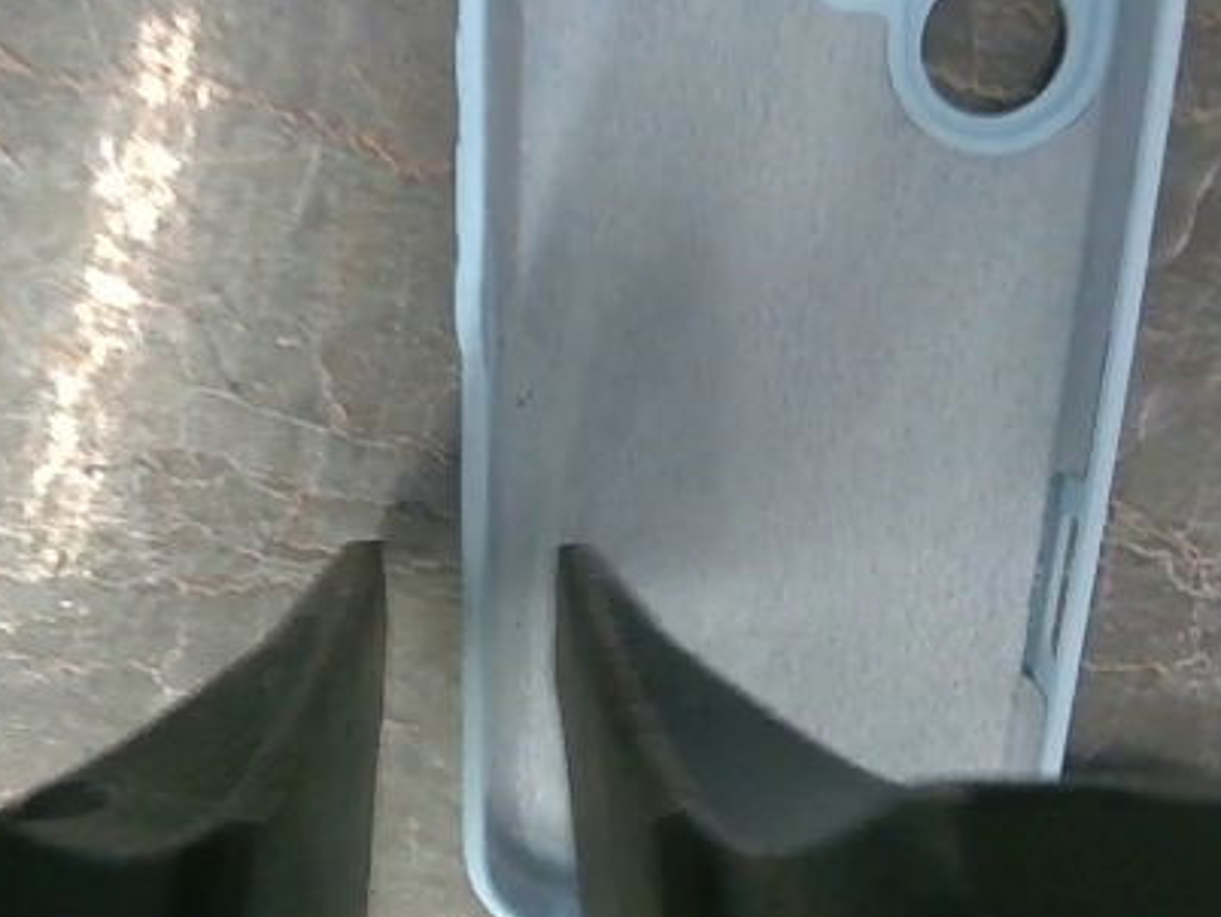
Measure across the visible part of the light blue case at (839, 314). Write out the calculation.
Physical size ~ 8.3 cm
Opposite edges: (456, 310), (1137, 318)
Apparent size = sqrt((1137 - 456)**2 + (318 - 310)**2) = 681 px
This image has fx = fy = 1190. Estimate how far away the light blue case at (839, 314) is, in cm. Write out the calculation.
Depth = focal length * physical size / apparent size = 1190 * 8.3 / 681 = 14.5 cm
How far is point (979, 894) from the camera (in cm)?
3.3
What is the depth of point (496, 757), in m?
0.166
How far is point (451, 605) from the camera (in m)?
0.159
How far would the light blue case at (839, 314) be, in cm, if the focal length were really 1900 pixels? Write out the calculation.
Depth = focal length * physical size / apparent size = 1900 * 8.3 / 681 = 23.2 cm
